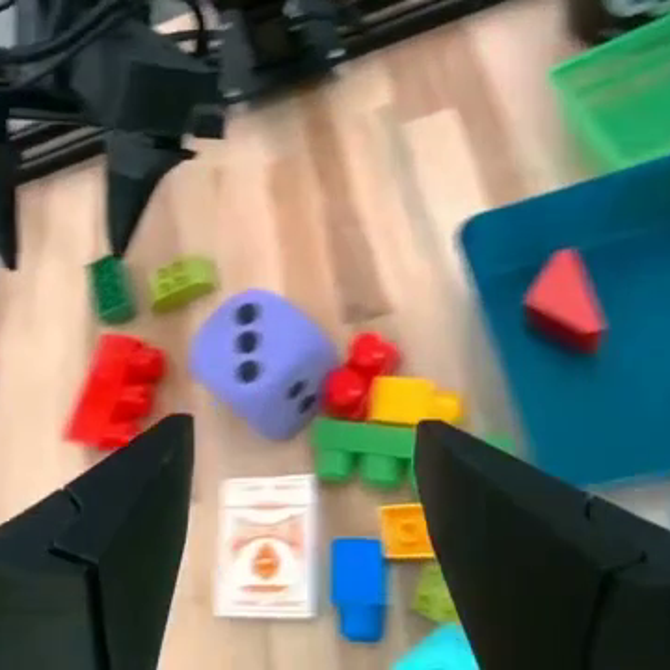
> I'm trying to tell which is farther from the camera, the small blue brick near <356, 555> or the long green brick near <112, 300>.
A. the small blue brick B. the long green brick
B.
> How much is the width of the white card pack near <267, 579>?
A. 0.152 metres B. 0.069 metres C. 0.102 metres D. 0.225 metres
B.
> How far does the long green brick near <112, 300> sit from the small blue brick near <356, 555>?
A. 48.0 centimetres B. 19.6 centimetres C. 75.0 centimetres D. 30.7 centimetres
D.
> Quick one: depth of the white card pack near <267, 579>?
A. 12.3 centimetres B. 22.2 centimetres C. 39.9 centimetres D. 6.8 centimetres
C.
